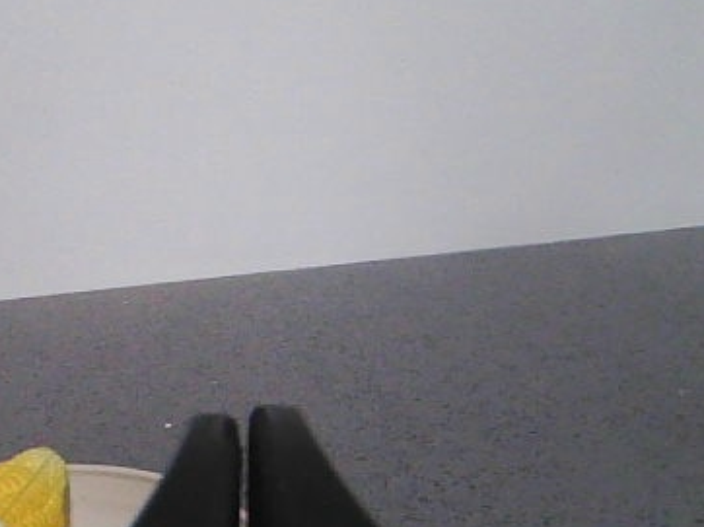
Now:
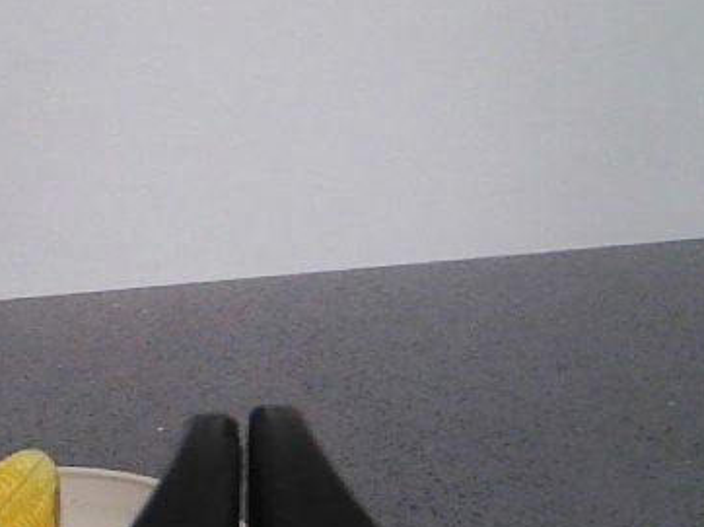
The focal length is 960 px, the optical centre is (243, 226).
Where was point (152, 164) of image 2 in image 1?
[157, 161]
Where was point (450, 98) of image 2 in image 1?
[455, 89]
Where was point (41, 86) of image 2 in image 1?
[45, 85]
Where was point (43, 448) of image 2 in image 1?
[52, 446]
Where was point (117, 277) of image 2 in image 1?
[124, 274]
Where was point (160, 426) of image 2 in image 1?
[169, 423]
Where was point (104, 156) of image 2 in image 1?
[109, 154]
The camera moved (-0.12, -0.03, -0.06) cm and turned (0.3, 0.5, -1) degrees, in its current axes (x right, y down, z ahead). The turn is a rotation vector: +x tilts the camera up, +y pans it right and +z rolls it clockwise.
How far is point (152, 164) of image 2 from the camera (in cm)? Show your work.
Same point in image 1: (157, 161)
Lens distortion: small
With the camera's turn undone = (157, 161) rotated by (-0.3, -0.5, 1) degrees = (150, 164)
Parallax in x = 150 - 152 = -2 px, too small to triangulate
Estimated depth ~ 64.1 cm
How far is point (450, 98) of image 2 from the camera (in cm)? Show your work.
Same point in image 1: (455, 89)
Lens distortion: small
With the camera's turn undone = (455, 89) rotated by (-0.3, -0.5, 1) degrees = (448, 98)
Parallax in x = 448 - 450 = -2 px, too small to triangulate
Estimated depth ~ 65.4 cm
